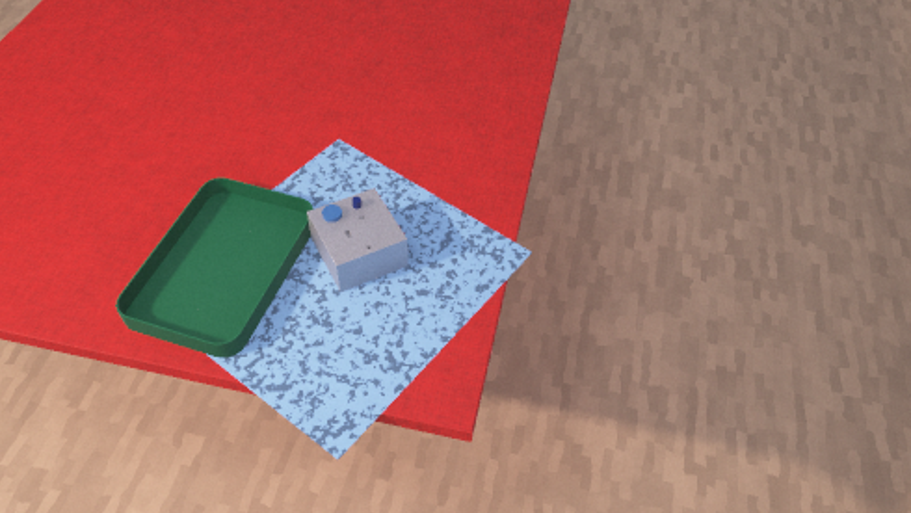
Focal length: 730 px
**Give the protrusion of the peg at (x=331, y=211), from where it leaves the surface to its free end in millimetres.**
7

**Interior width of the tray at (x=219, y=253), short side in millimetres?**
183

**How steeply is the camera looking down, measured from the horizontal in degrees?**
51

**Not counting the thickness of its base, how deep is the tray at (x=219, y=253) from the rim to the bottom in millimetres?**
31

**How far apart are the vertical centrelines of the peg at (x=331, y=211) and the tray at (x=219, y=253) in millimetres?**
170

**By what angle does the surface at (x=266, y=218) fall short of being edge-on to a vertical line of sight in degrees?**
90

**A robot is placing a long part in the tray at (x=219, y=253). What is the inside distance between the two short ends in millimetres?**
277

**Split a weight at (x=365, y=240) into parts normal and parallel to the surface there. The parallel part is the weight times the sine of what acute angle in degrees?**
0

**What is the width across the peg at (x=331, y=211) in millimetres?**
29

